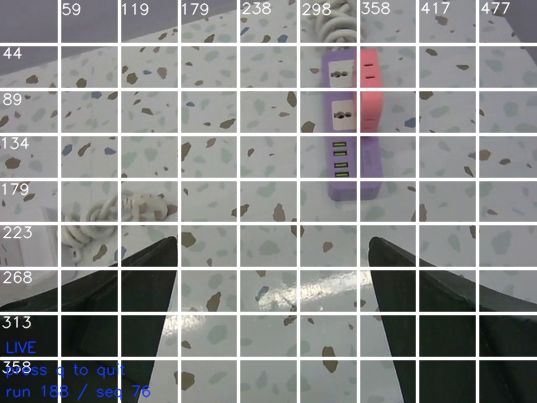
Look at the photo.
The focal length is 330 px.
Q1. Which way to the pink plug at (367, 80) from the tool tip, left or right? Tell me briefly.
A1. Right, judging by the image.

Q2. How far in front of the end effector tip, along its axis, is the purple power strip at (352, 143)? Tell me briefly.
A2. Close to 163 mm.

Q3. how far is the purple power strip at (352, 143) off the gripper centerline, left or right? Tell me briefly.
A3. Just about 74 mm to the right.

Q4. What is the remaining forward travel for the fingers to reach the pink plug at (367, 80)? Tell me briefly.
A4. Roughly 164 mm.

